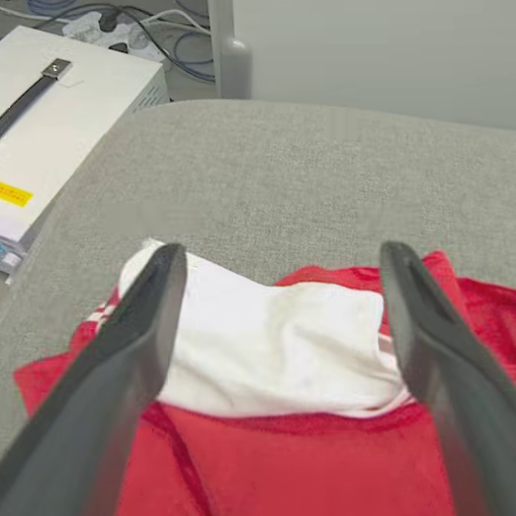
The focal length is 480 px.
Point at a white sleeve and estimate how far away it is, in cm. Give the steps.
Position in the image: (273, 352)
Edges: (281, 414), (308, 283)
Apparent size = √((308 − 281)² + (414 − 283)²) = 134 px
True size ≈ 5.4 cm
Depth = focal length × true size ÷ apparent size = 480 × 5.4 ÷ 134 = 19.3 cm
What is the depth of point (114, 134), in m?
0.387
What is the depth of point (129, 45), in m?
0.940
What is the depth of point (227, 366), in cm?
18.1
